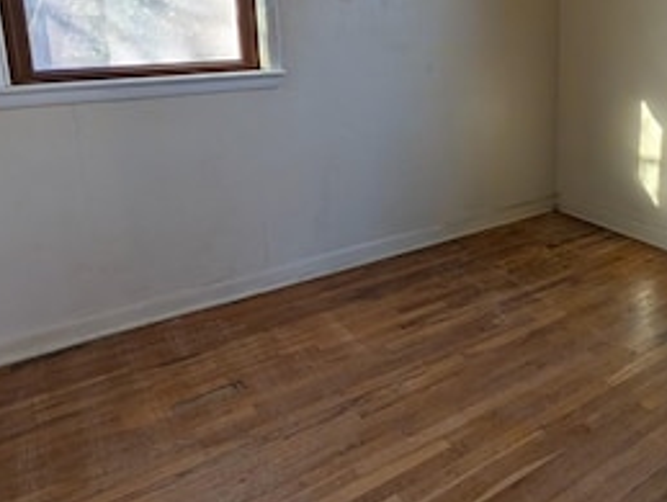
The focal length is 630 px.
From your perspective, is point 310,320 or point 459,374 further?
point 310,320

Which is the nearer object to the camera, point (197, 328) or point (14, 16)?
point (14, 16)

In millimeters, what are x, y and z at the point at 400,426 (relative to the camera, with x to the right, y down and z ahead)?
(232, 504, 2053)

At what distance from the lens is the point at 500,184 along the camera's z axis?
11.3 feet

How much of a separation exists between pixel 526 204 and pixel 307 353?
66.7 inches

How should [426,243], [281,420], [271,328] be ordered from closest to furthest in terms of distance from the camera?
[281,420], [271,328], [426,243]

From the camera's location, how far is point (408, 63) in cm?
296

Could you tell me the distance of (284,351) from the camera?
8.35 feet

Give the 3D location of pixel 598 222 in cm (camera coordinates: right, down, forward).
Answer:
(149, -15, 335)

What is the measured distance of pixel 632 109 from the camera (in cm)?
293

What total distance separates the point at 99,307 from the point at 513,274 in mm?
1662

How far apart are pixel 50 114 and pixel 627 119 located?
251 centimetres

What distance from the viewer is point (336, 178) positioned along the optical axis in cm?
301

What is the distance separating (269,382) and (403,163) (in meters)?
1.25

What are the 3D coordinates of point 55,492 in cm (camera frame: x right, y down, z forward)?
(-66, 58, 205)

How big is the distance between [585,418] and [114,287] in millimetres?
1801

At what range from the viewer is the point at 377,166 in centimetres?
307

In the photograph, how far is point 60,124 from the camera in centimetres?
249

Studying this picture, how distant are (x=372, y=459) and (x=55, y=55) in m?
1.73

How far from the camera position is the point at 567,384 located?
6.85 feet

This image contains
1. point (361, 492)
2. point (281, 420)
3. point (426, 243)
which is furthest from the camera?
point (426, 243)

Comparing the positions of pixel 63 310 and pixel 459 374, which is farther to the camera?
pixel 63 310

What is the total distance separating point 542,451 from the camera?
184 centimetres
